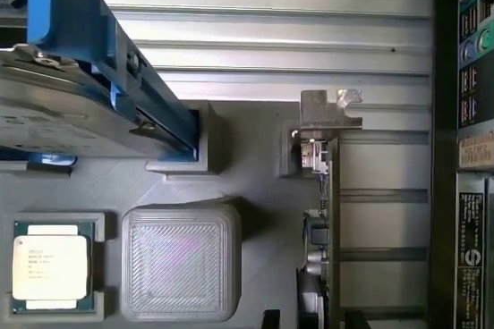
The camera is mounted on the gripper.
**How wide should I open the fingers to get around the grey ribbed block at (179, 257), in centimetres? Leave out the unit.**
2.8

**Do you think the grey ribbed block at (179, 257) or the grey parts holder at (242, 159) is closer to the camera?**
grey ribbed block

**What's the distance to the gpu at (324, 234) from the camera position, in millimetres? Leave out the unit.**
156

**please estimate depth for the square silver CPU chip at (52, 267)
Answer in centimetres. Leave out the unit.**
20.2

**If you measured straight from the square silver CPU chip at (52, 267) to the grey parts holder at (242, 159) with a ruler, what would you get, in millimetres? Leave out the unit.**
128

